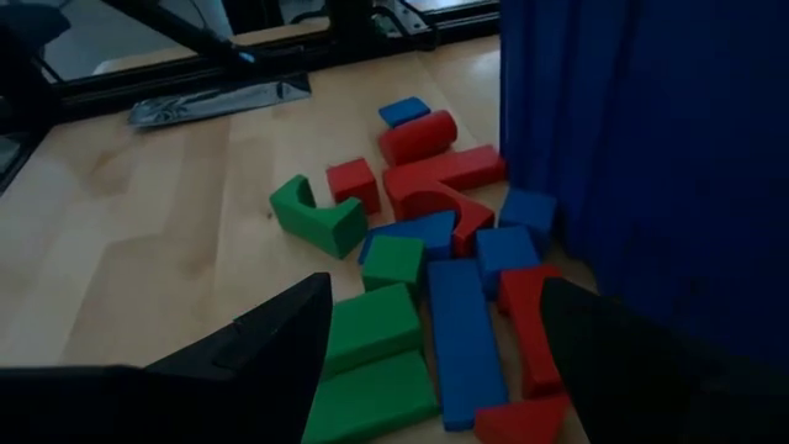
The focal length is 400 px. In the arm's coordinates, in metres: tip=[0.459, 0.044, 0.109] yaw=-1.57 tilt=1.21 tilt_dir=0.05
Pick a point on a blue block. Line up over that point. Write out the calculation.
Blue block: at (472, 386)
Going straight down, the gripper lands at: (448, 431)
Offset right in the image ≈ 0.012 m
Offset up in the image ≈ 0.018 m
Image right, in the arm's axes = (cos(yaw), sin(yaw)) = (cos(-1.57), sin(-1.57)) = (0.001, -1.000)
Image up, in the arm's axes = (-sin(yaw), cos(yaw)) = (1.000, 0.001)
Move = offset right × image right + offset up × image up = 0.012 × (0.001, -1.000) + 0.018 × (1.000, 0.001) = (0.018, -0.012) m
New position = tip + move = (0.459, 0.044) + (0.018, -0.012) = (0.477, 0.032) m
Length of the move = √(0.018² + (-0.012)²) = 0.022 m
Lined up already (within 0.02 m)? 0.022 ≥ 0.02, so no
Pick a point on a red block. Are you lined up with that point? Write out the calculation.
Red block: at (349, 176)
Going straight down, the gripper lands at: (448, 431)
Offset right in the image ≈ -0.053 m
Offset up in the image ≈ 0.161 m
Image right, in the arm's axes = (cos(yaw), sin(yaw)) = (cos(-1.57), sin(-1.57)) = (0.001, -1.000)
Image up, in the arm's axes = (-sin(yaw), cos(yaw)) = (1.000, 0.001)
Move = offset right × image right + offset up × image up = -0.053 × (0.001, -1.000) + 0.161 × (1.000, 0.001) = (0.161, 0.053) m
New position = tip + move = (0.459, 0.044) + (0.161, 0.053) = (0.620, 0.097) m
Length of the move = √(0.161² + 0.053²) = 0.169 m
Lined up (within 0.02 m)? 0.169 ≥ 0.02, so no
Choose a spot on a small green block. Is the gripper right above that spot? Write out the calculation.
Small green block: at (333, 227)
Going straight down, the gripper lands at: (448, 431)
Offset right in the image ≈ -0.060 m
Offset up in the image ≈ 0.114 m
Image right, in the arm's axes = (cos(yaw), sin(yaw)) = (cos(-1.57), sin(-1.57)) = (0.001, -1.000)
Image up, in the arm's axes = (-sin(yaw), cos(yaw)) = (1.000, 0.001)
Move = offset right × image right + offset up × image up = -0.060 × (0.001, -1.000) + 0.114 × (1.000, 0.001) = (0.114, 0.060) m
New position = tip + move = (0.459, 0.044) + (0.114, 0.060) = (0.573, 0.104) m
Length of the move = √(0.114² + 0.060²) = 0.129 m
Lined up (within 0.02 m)? 0.129 ≥ 0.02, so no
